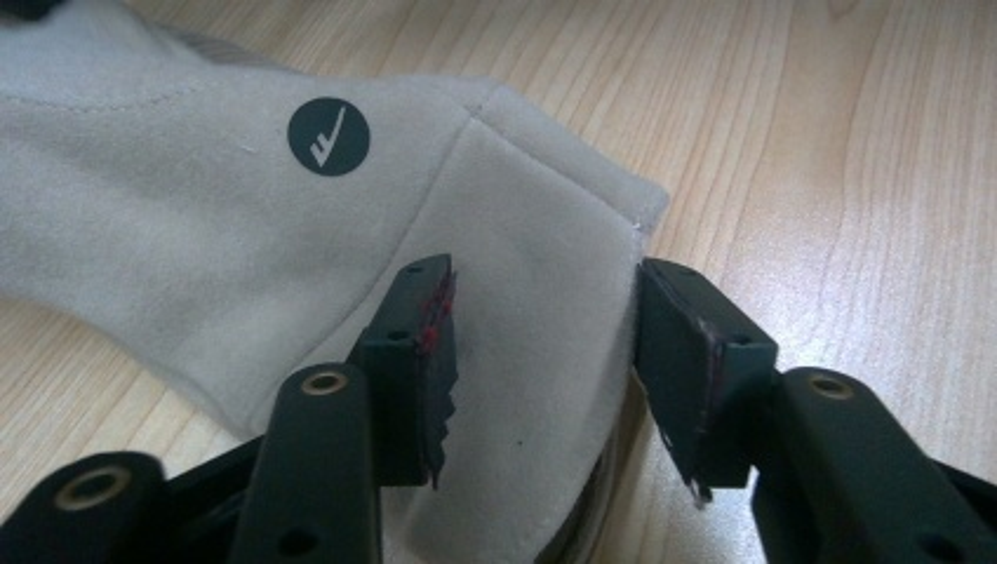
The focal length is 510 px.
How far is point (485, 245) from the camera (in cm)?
11.0
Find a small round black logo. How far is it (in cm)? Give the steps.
Position in the image: (328, 128)
Opposite edges: (288, 137), (367, 137)
Size in pixels = 367 - 288 = 79 px
Real size ≈ 1.9 cm
Depth = focal length · real size / size in pixels = 510 · 1.9 / 79 = 12.3 cm
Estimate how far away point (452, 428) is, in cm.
9.6
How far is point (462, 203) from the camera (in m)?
0.115
